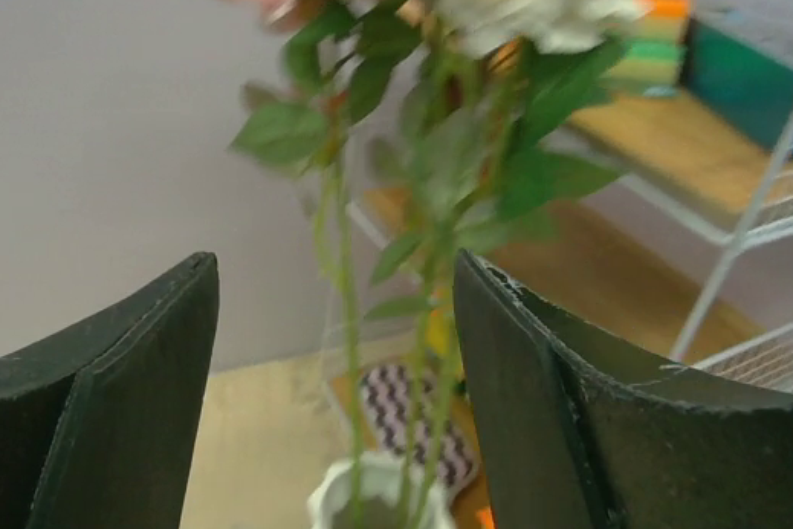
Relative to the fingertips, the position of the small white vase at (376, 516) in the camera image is lower.
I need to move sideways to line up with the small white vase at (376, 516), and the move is 0.9 inches right.
